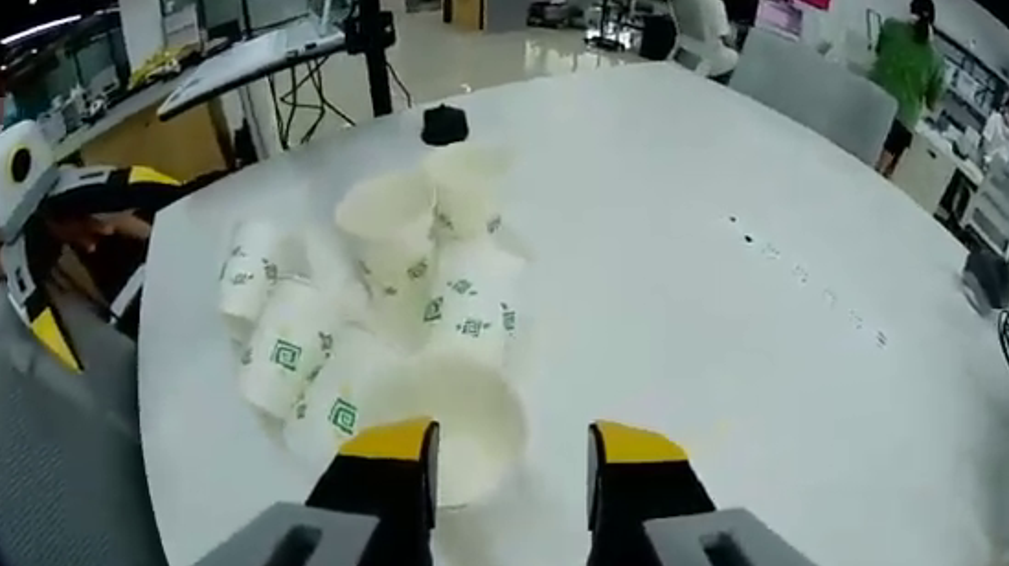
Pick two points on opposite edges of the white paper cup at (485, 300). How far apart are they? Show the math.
Actual size ≈ 5.3 cm
Edges: (433, 289), (517, 307)
Apparent size = √((517 - 433)² + (307 - 289)²) = 86 px
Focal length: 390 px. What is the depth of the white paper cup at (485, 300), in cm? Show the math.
Distance = focal length × actual size / apparent size = 390 × 5.3 / 86 = 24.0 cm
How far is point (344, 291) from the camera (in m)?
0.301
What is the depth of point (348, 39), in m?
0.427
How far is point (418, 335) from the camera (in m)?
0.217
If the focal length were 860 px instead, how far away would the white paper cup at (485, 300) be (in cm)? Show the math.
Distance = focal length × actual size / apparent size = 860 × 5.3 / 86 = 53.0 cm
